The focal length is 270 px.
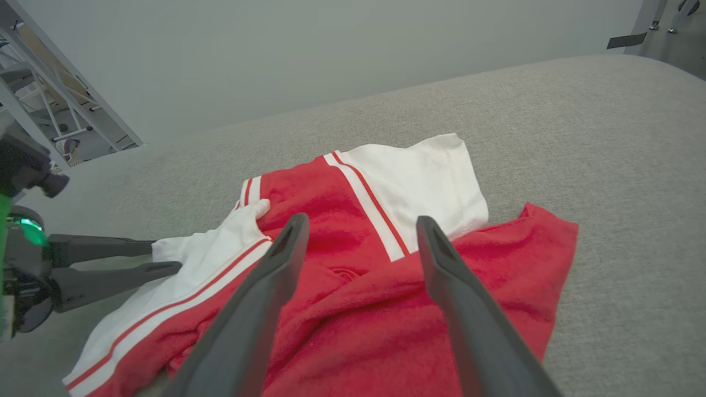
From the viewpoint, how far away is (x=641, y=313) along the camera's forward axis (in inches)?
5.38

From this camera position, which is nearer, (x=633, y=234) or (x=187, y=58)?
(x=633, y=234)

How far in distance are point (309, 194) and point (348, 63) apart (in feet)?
1.42

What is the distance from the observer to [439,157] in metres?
0.24

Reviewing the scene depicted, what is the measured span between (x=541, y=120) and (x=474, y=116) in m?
0.06

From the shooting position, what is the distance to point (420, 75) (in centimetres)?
55.4

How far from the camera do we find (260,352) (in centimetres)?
6.4

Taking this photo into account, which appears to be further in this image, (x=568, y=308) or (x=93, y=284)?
(x=93, y=284)

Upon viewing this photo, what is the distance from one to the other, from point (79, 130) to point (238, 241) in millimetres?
2577

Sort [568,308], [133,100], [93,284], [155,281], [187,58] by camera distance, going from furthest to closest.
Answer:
1. [133,100]
2. [187,58]
3. [155,281]
4. [93,284]
5. [568,308]

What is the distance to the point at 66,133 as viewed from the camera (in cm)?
190.7

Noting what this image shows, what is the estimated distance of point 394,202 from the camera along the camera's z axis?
0.20 metres

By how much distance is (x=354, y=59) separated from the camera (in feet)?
1.77

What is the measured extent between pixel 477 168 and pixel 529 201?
4.8cm

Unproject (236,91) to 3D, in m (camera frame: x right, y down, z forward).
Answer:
(-0.263, -0.241, 0.614)

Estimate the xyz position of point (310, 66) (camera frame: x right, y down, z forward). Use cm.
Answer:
(-8.6, -27.0, 55.7)

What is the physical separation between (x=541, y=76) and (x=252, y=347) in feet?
1.32

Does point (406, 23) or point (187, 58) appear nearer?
point (406, 23)

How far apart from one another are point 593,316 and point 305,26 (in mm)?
572

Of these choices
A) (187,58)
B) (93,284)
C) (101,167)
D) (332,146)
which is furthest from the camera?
(187,58)

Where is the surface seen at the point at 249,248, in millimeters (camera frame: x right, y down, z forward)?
(-67, 34, 177)

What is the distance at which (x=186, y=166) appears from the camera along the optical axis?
343 mm

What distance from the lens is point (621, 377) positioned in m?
0.12
